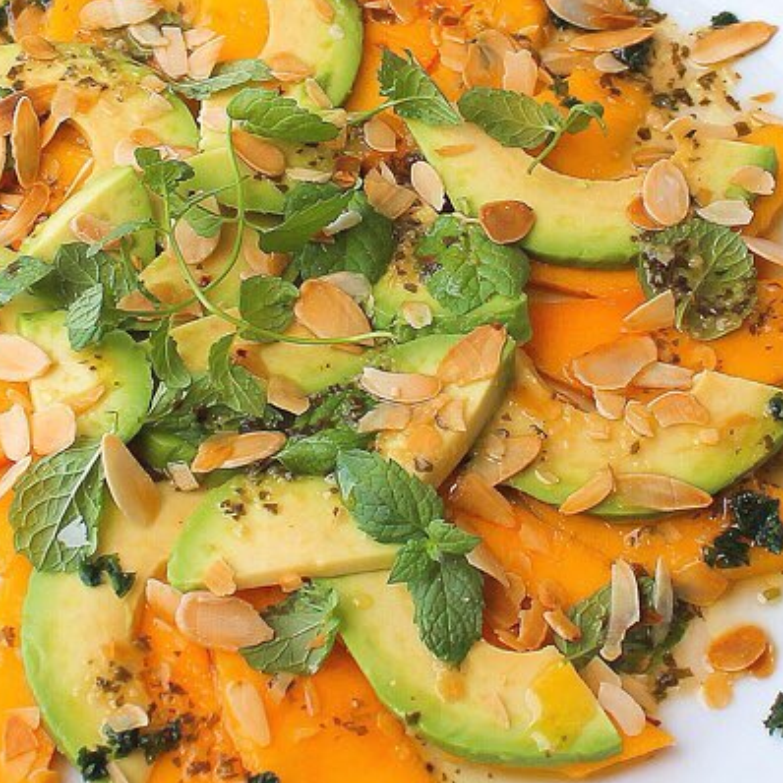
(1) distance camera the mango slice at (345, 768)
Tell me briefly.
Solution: Close to 47.8 centimetres.
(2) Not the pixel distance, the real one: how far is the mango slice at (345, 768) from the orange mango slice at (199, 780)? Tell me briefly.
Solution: About 2.9 centimetres, straight-line.
